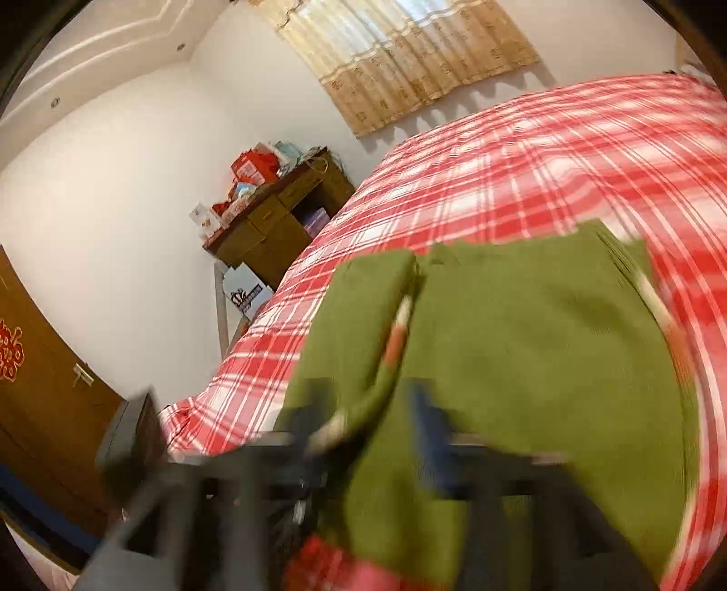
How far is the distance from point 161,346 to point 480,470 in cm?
185.0

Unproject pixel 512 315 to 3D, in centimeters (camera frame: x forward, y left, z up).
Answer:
(17.0, -9.9, -0.1)

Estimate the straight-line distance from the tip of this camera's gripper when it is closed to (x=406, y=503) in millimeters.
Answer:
75

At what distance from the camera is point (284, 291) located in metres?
0.51

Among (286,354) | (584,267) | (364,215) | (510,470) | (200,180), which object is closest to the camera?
(510,470)

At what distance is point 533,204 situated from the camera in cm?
25.9

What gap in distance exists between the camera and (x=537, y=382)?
0.13m

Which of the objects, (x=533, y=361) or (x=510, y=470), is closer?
(x=510, y=470)

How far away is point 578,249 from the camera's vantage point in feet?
0.54

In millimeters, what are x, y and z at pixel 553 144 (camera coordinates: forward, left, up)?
(319, -312, 279)

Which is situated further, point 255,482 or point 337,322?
point 337,322

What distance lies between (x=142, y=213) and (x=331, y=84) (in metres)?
1.61

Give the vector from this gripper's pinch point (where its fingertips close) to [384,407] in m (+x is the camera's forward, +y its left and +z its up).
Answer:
(0.055, -0.012, -0.028)

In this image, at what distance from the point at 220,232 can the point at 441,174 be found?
148.6 centimetres

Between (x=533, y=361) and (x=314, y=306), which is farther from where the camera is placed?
(x=314, y=306)

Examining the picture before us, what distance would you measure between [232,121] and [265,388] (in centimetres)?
267.1

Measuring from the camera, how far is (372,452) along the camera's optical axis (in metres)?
0.17

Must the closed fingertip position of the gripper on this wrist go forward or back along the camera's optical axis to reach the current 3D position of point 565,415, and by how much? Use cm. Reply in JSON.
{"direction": "back", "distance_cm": 2.1}

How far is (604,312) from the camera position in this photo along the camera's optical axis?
0.383 feet

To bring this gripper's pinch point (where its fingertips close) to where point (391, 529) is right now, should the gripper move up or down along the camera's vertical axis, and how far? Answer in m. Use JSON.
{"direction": "down", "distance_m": 0.085}

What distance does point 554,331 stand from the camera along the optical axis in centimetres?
13.8

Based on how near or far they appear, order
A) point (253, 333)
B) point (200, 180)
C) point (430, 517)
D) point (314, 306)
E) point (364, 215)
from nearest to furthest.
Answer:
1. point (430, 517)
2. point (314, 306)
3. point (253, 333)
4. point (364, 215)
5. point (200, 180)

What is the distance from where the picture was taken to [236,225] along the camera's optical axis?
147.3 centimetres

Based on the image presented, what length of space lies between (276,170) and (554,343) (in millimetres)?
2343

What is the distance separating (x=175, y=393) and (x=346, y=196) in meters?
1.92

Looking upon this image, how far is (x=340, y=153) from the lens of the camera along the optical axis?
2.05 m

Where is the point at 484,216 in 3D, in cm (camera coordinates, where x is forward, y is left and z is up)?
(30.3, -14.5, 11.8)
